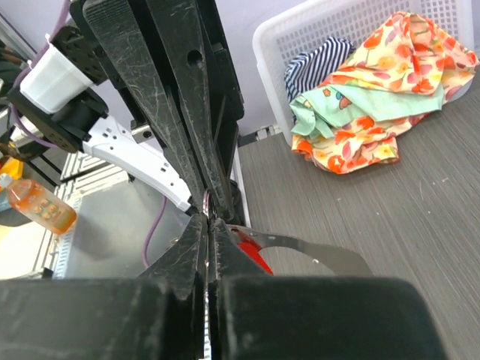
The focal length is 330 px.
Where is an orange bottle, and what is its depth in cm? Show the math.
Pixel: (32, 199)
Edge pixels: (26, 215), (44, 187)
Size in the image = √((44 - 26)² + (215 - 187)²) = 33 px
Physical size ≈ 7.5 cm
Depth = focal length · physical size / size in the image = 330 · 7.5 / 33 = 75.0 cm
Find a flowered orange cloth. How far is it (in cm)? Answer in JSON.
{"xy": [409, 59], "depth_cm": 54.3}
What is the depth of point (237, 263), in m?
0.09
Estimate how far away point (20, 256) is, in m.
1.46
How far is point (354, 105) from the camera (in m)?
0.62
